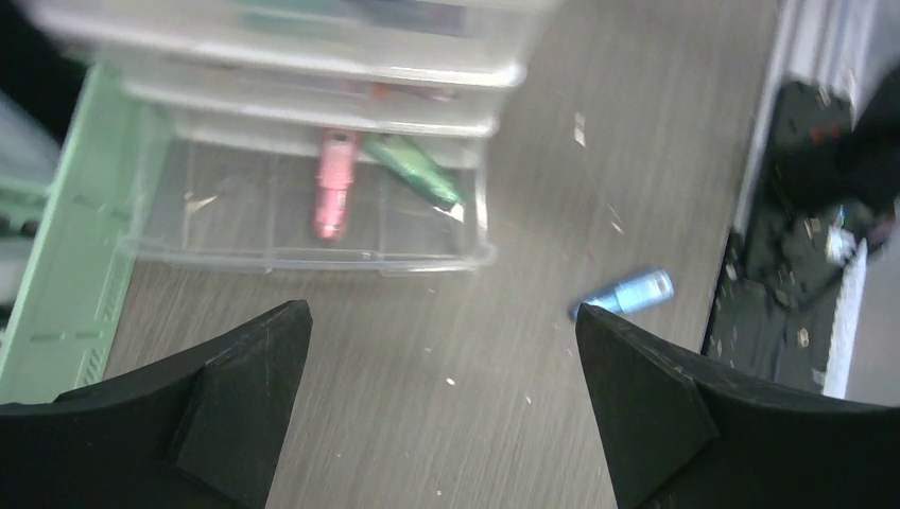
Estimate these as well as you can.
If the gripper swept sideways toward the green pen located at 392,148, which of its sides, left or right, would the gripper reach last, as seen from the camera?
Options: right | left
left
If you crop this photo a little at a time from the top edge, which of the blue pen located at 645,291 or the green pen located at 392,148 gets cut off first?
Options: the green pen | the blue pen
the green pen
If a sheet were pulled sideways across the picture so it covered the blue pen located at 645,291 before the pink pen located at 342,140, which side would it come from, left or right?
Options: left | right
right
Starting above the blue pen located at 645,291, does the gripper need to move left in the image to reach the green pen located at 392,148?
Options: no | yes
yes
